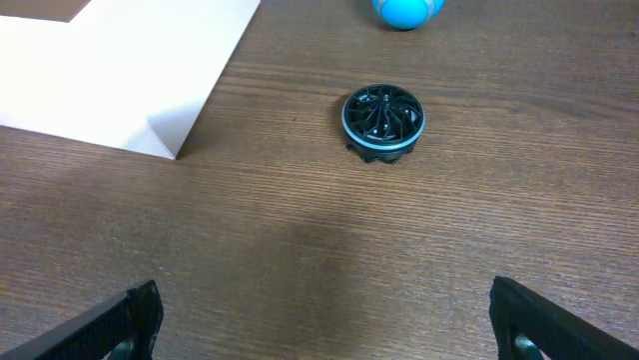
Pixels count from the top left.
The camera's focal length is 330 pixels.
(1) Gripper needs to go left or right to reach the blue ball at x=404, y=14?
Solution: For the blue ball at x=404, y=14, it's right.
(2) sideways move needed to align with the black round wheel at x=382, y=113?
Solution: That's 4.1 centimetres to the right.
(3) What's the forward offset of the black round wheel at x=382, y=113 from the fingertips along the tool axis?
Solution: The black round wheel at x=382, y=113 is 13.3 centimetres ahead.
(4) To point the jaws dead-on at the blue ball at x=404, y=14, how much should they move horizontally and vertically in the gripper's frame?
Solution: Go 6.8 centimetres to the right and 8.3 centimetres up.
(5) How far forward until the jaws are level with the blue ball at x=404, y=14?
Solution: The blue ball at x=404, y=14: 21.3 centimetres.
